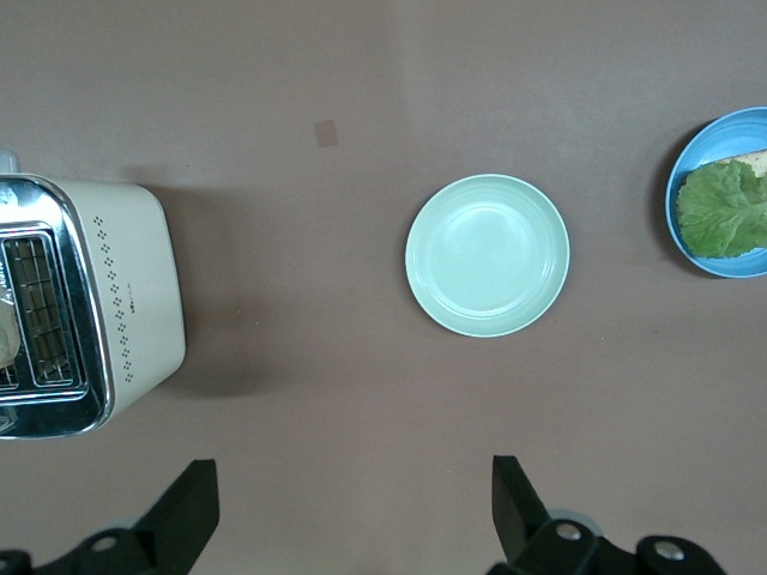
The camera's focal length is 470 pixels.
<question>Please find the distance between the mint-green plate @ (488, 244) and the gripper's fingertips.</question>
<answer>Around 17.7in.</answer>
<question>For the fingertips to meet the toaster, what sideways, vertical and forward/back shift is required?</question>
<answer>10.3in left, 2.0in up, 10.2in forward.</answer>
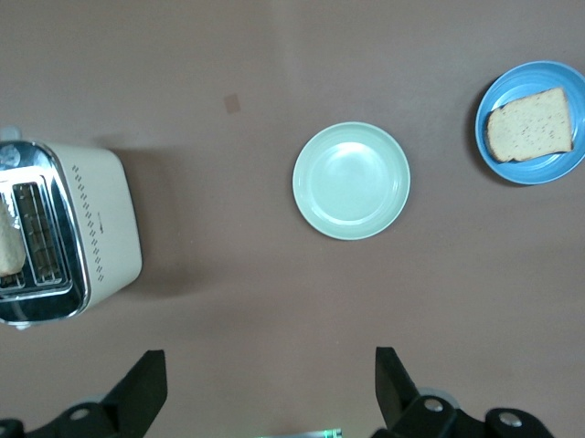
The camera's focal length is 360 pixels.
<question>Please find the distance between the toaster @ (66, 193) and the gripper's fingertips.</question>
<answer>Around 16.9in.</answer>
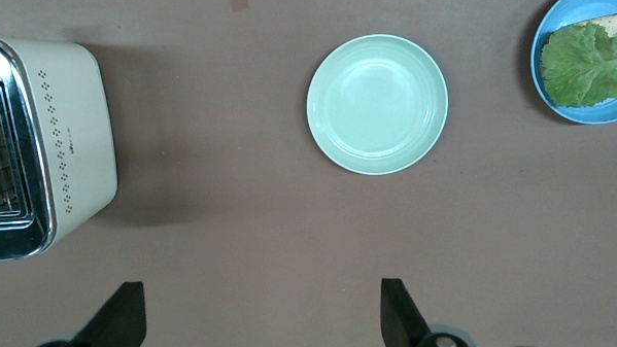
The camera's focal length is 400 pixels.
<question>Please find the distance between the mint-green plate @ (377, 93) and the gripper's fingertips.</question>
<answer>Around 17.7in.</answer>
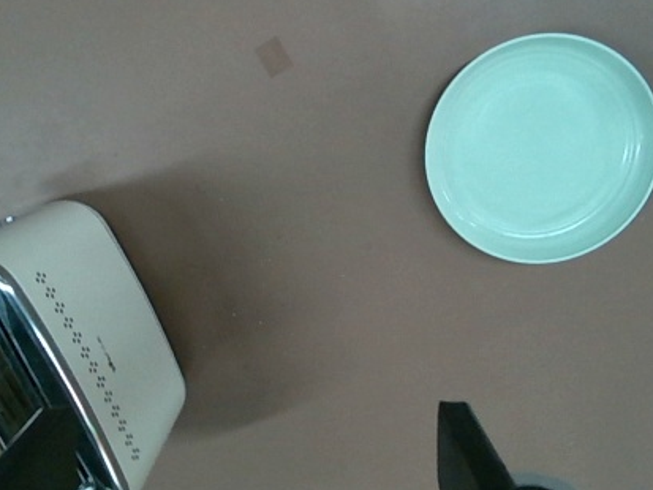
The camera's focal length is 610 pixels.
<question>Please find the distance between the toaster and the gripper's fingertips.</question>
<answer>Around 12.5in.</answer>
